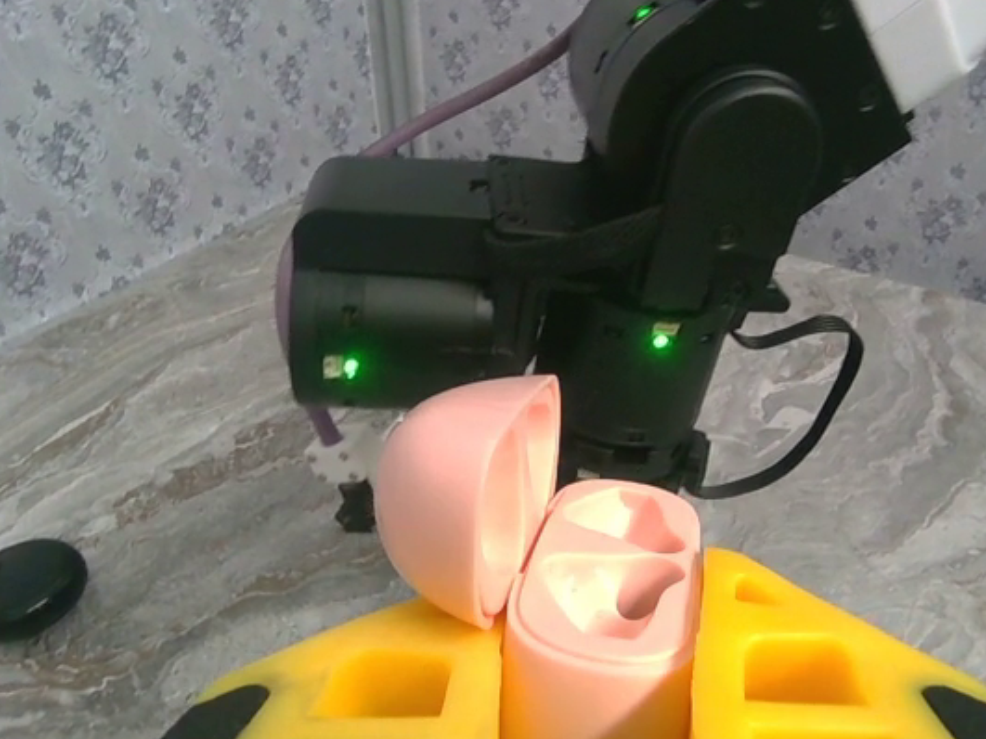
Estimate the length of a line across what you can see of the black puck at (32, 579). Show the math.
Physical size ≈ 4.5 cm
Endpoints: (32, 539), (32, 635)
Size in the image = 635 - 539 = 96 px
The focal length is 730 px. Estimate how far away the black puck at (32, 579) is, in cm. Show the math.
Depth = focal length * physical size / size in the image = 730 * 4.5 / 96 = 34.2 cm
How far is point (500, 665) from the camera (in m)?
0.070
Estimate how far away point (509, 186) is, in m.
0.188
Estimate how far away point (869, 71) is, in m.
0.148
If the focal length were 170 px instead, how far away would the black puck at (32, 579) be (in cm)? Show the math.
Depth = focal length * physical size / size in the image = 170 * 4.5 / 96 = 8.0 cm
